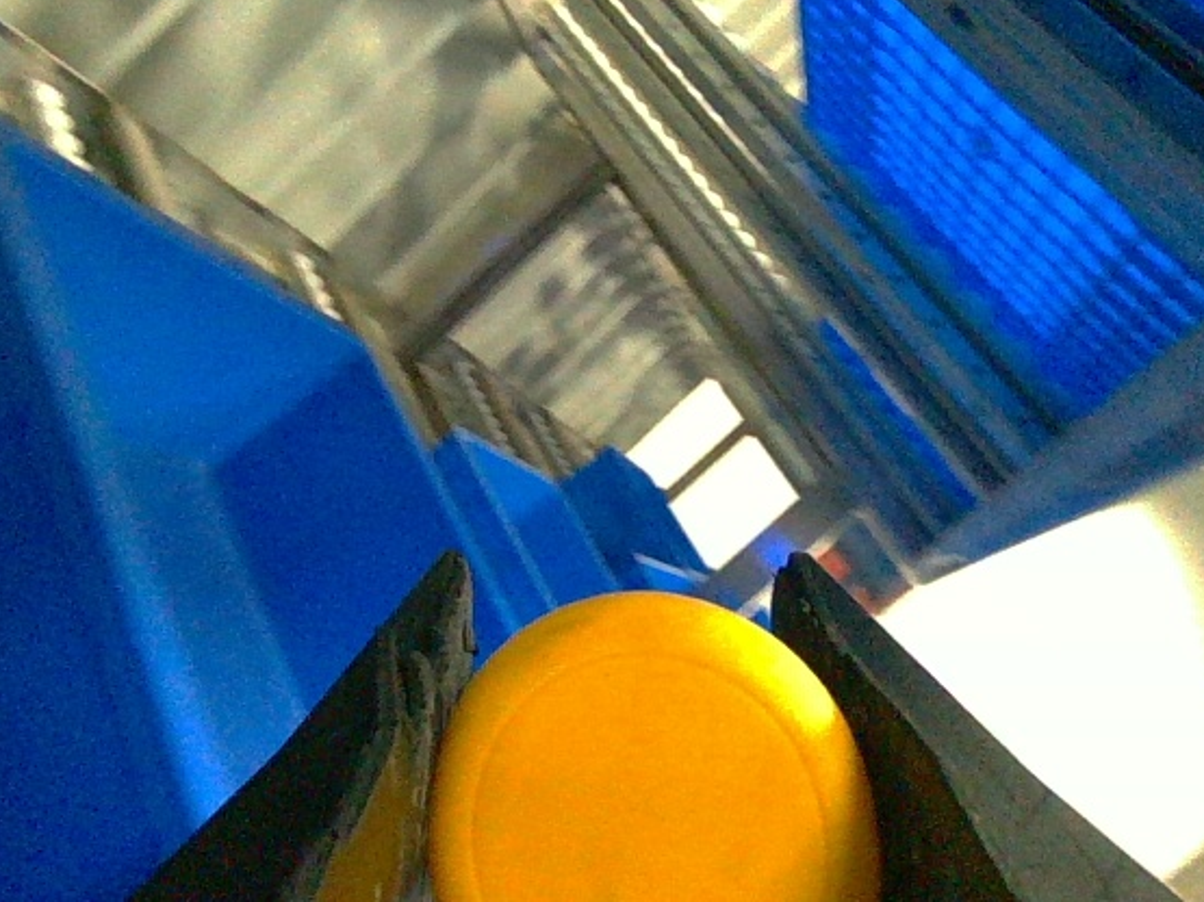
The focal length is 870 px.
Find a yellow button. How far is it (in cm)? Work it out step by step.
Location: (654, 753)
Endpoints: (443, 746), (855, 746)
Span in the image = 855 − 443 = 412 px
Actual span ≈ 3.6 cm
Depth = focal length × actual span / span in the image = 870 × 3.6 / 412 = 7.6 cm
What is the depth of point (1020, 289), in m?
0.508
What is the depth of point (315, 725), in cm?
7.1
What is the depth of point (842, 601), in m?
0.087
